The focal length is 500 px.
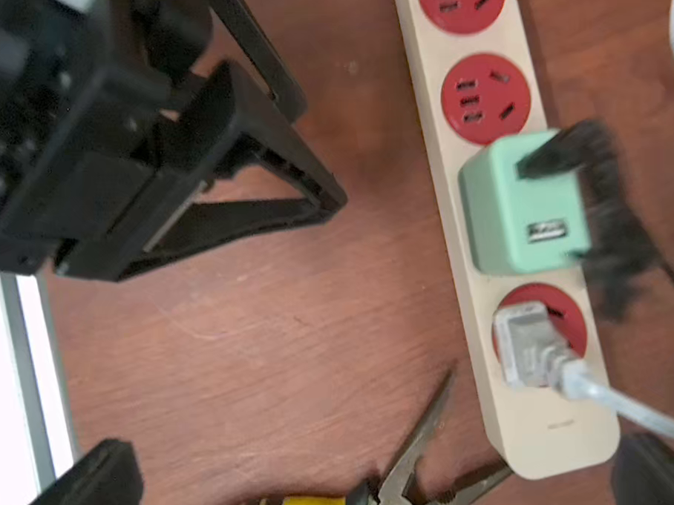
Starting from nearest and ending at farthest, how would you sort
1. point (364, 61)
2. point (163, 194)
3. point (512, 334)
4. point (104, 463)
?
point (104, 463) < point (163, 194) < point (512, 334) < point (364, 61)

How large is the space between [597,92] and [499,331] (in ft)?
0.371

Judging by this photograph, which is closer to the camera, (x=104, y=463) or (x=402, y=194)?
(x=104, y=463)

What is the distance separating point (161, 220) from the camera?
0.138m

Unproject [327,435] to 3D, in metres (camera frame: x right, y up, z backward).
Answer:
(-0.003, -0.072, -0.227)

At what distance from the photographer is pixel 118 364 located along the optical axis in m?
0.238

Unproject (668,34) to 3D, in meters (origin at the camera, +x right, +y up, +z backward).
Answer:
(0.152, 0.093, -0.207)

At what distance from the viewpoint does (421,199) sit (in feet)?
0.721

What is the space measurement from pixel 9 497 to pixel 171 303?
10.2cm

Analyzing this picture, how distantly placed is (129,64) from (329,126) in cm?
12.8

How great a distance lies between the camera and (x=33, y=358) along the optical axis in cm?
24.2

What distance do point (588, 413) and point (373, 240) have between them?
10.5 centimetres

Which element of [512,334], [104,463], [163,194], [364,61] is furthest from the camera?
[364,61]

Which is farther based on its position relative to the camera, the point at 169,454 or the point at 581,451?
the point at 169,454

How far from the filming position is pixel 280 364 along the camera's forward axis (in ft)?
0.751

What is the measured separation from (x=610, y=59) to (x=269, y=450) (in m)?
0.222

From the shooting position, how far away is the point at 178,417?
0.236 meters

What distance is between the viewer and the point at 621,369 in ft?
0.701

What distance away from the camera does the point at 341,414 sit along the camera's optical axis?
0.226 meters

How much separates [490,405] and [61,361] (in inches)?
7.34

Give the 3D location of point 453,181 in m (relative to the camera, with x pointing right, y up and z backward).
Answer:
(0.047, 0.027, -0.195)

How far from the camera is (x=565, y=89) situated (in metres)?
0.212
